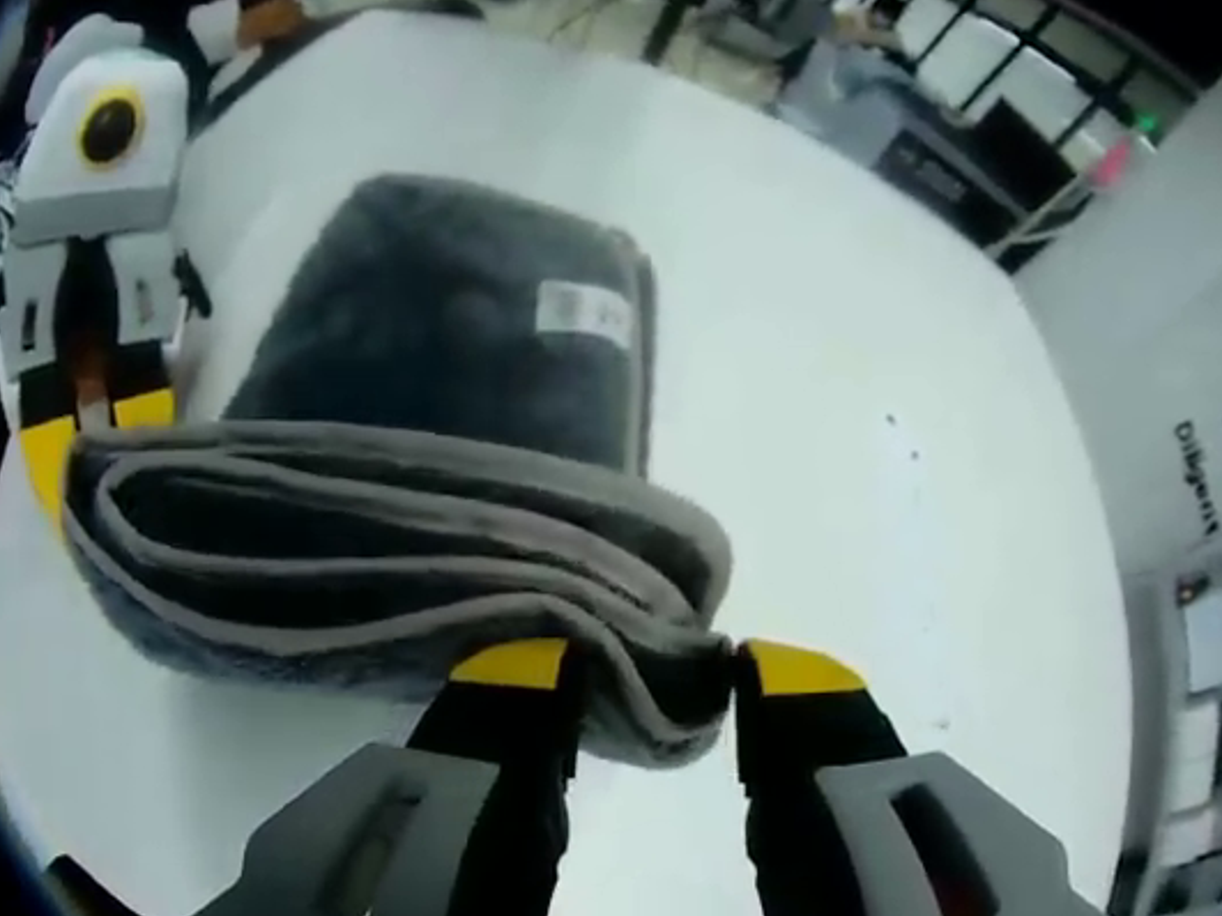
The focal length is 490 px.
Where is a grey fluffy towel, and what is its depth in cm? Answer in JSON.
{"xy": [417, 491], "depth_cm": 11.3}
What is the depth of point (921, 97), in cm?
176.0
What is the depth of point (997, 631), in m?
0.293
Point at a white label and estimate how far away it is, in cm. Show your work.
Position in the image: (571, 307)
Opposite edges: (538, 303), (633, 323)
Apparent size = sqrt((633 - 538)^2 + (323 - 303)^2) = 97 px
Real size: about 4.8 cm
Distance from the camera = focal length * real size / apparent size = 490 * 4.8 / 97 = 24.2 cm
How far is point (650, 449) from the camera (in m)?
0.239
